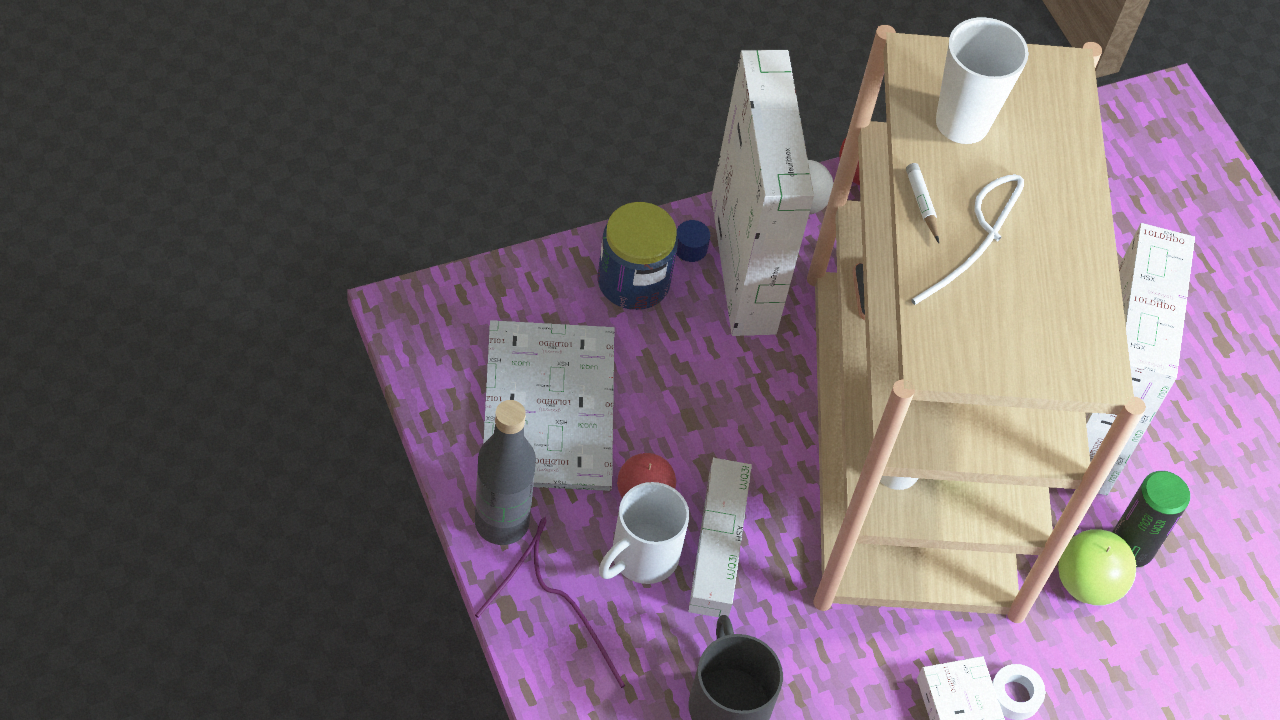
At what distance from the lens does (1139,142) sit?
8.709 feet

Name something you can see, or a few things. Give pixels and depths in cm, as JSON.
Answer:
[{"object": "mug", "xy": [735, 678], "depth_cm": 220.1}, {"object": "cap", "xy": [692, 240], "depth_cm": 247.0}]

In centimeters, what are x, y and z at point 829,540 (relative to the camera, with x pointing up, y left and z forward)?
(-19.8, -20.8, 228.5)

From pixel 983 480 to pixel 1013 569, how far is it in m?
0.29

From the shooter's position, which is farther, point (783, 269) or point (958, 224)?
point (783, 269)

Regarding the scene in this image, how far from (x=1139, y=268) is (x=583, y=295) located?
0.64 metres

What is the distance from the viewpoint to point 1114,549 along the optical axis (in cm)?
224.5

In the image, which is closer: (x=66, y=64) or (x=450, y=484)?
(x=450, y=484)

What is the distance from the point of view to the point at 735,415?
2.38 m

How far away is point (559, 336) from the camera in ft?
7.88

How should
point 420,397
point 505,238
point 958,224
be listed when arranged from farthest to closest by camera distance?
point 505,238 → point 420,397 → point 958,224

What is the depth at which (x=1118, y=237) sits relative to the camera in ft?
8.43

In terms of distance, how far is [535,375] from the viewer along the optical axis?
2372 millimetres

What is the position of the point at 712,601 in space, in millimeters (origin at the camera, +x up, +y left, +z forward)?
(-256, -77, 2212)

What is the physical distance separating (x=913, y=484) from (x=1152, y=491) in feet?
0.88

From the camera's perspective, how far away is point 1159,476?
223.1 cm

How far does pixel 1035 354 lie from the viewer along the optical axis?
1.92 meters

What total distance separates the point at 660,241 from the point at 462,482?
35.5cm
